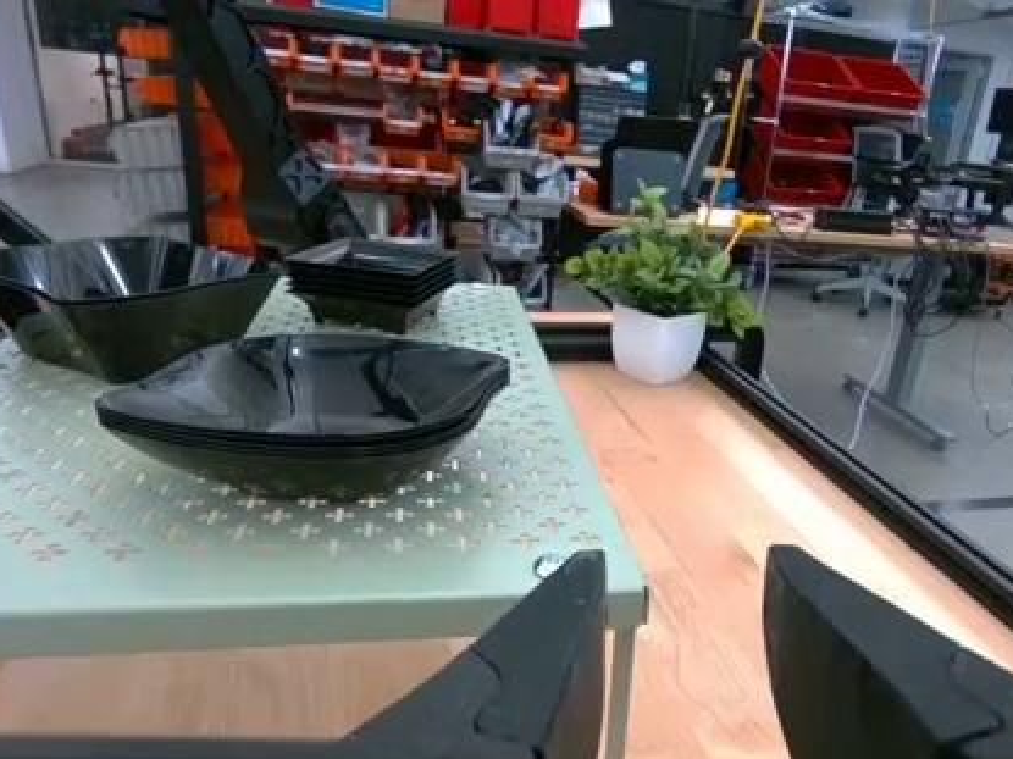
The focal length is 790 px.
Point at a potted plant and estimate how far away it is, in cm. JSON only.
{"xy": [655, 267], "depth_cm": 70.6}
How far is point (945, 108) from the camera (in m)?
4.503
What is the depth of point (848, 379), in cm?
351.4
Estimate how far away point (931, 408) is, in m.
3.377
